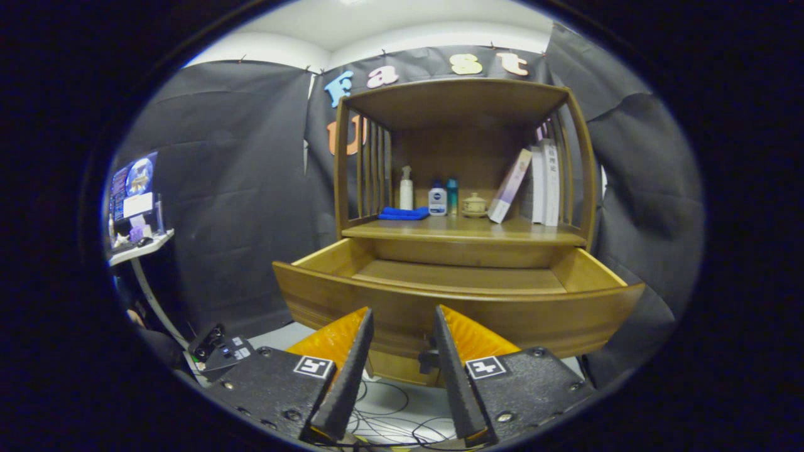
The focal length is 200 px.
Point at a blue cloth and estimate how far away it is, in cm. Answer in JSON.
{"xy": [392, 214], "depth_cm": 62.5}
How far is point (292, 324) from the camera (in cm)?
108.5
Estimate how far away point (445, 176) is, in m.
0.691
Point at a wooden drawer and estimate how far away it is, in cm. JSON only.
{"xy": [529, 308], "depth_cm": 16.1}
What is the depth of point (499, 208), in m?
0.484
